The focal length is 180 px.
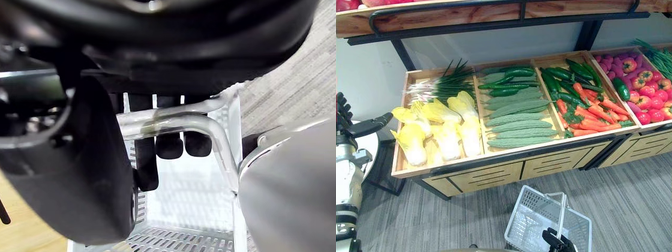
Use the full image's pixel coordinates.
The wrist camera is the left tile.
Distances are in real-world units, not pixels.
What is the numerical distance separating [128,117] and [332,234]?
0.441 ft

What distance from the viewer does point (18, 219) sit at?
0.373m

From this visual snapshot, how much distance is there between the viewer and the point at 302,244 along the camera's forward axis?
106mm

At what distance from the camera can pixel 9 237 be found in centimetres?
34.2

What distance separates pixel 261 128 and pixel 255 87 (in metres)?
0.137

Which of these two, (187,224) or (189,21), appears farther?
(187,224)

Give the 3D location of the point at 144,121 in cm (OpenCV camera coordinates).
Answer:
(-1.1, -0.2, 8.8)

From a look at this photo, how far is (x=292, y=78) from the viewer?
566 millimetres

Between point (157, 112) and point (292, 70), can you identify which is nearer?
point (157, 112)

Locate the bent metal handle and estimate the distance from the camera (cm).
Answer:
[185,117], 8.4 cm

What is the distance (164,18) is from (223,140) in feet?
0.200

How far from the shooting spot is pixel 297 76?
0.561m

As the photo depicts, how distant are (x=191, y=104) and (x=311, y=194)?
0.378 feet

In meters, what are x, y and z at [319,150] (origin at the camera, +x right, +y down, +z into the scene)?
(0.132, 0.021, 0.154)

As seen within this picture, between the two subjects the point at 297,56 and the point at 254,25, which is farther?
the point at 297,56

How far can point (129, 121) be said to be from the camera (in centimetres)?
9.0

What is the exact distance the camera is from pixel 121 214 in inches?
2.77

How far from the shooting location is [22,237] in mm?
359
